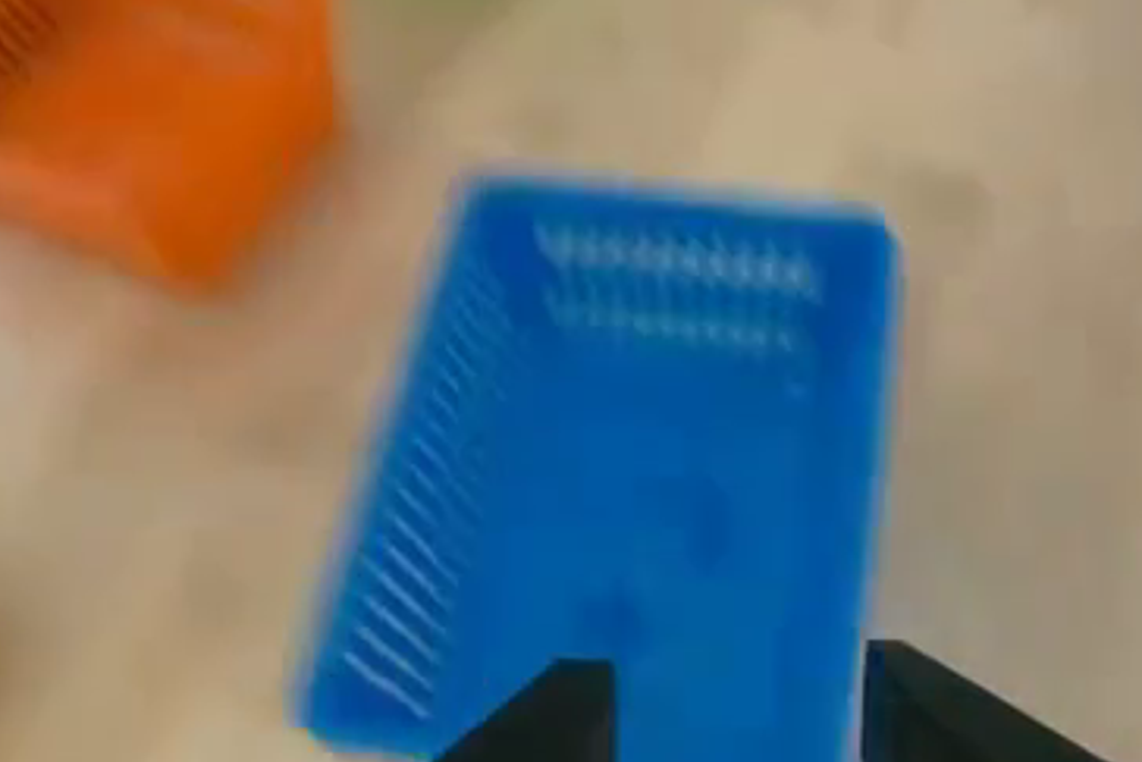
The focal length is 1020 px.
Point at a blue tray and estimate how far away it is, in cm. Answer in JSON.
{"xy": [616, 515], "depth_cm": 28.1}
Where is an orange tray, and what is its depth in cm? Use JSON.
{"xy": [73, 67], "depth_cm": 36.7}
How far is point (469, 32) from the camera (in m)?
0.370
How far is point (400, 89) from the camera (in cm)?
35.9
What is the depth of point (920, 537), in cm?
27.6
